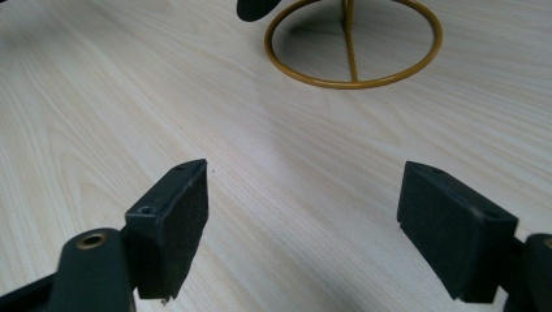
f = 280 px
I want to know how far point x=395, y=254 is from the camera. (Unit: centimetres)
~14.7 cm
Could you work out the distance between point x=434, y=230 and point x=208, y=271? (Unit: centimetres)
~11.7 cm
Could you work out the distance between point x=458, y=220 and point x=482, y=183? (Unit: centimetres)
~11.8 cm
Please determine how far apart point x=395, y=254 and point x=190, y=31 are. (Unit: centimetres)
~29.3 cm
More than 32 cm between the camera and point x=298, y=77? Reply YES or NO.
NO
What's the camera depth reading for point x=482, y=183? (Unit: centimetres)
~16.4 cm
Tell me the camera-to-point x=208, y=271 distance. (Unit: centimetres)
~15.4 cm
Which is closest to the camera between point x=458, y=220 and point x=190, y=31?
point x=458, y=220
